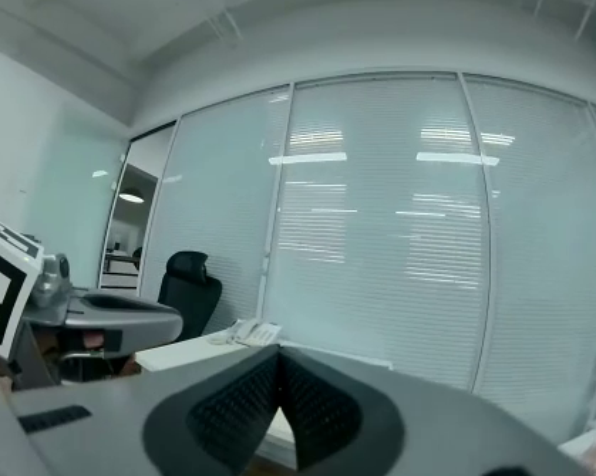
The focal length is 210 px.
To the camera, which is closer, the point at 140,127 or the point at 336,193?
the point at 336,193

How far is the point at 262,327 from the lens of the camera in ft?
3.179

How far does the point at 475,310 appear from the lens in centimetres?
76.9

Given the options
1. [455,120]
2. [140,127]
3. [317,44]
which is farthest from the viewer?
[140,127]

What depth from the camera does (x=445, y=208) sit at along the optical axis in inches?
35.35

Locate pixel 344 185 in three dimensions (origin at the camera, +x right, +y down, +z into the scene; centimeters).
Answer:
(24.4, -27.4, 108.8)

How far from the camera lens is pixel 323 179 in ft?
3.719

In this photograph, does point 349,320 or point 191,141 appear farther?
point 191,141

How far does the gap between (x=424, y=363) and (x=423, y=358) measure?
0.071 feet

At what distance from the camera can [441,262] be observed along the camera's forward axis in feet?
2.832

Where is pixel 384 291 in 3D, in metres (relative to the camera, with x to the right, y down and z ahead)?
(0.396, 0.245, 0.924)

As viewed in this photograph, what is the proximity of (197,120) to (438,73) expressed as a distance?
72.74 inches

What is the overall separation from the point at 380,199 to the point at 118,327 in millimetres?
1069

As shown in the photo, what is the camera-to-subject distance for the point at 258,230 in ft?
3.946

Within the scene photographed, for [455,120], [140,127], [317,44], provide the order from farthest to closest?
[140,127] > [317,44] > [455,120]

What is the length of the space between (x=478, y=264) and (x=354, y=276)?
579 millimetres

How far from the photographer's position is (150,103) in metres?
2.051

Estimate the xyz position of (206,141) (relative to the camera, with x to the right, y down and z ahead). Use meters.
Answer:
(-0.697, -0.748, 1.504)

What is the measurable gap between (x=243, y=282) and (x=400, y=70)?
1.634 metres

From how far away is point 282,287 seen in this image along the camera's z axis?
108.9 cm

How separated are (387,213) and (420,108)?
678 millimetres

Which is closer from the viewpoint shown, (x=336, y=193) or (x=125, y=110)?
(x=336, y=193)

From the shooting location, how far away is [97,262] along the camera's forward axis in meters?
1.810
